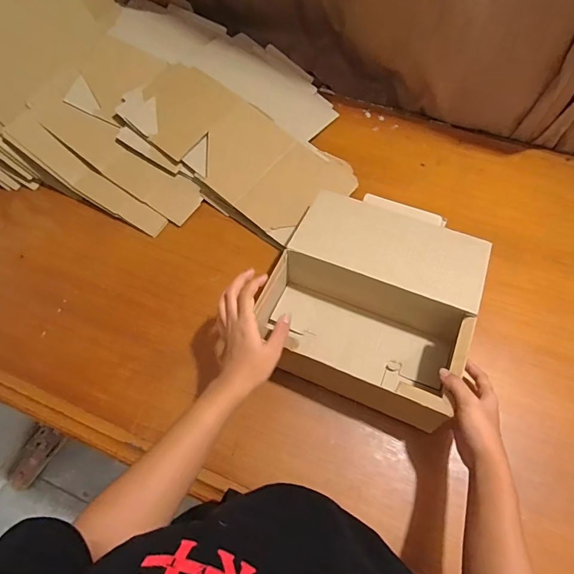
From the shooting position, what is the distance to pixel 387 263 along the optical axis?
1.912ft

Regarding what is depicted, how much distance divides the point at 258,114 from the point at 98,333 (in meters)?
0.465

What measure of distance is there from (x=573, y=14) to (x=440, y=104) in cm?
23.1

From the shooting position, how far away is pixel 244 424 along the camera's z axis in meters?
0.565

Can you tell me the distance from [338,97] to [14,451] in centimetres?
126.3

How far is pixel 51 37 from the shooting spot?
72.5cm

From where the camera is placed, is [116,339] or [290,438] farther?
[116,339]

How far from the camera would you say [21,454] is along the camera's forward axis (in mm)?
1184

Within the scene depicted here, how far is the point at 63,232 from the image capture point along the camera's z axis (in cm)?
71.3

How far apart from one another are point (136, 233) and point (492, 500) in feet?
2.059

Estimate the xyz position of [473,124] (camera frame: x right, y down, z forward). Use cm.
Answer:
(35.1, -30.6, 77.7)

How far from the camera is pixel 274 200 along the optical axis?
0.705m

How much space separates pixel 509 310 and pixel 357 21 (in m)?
0.565

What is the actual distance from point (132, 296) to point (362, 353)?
0.378 meters

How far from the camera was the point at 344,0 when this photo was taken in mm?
731

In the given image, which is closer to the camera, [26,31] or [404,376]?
[404,376]

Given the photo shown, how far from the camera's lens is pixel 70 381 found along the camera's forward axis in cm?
60.9

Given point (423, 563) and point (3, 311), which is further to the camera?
point (3, 311)

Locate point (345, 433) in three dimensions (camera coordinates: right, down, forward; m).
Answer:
(0.079, 0.199, 0.562)

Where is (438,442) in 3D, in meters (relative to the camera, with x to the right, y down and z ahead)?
(0.202, 0.207, 0.552)

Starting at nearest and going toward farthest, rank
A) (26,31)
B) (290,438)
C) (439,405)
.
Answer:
(439,405) → (290,438) → (26,31)

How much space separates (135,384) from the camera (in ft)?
1.977

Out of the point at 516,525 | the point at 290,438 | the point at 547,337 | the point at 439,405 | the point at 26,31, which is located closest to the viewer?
the point at 516,525
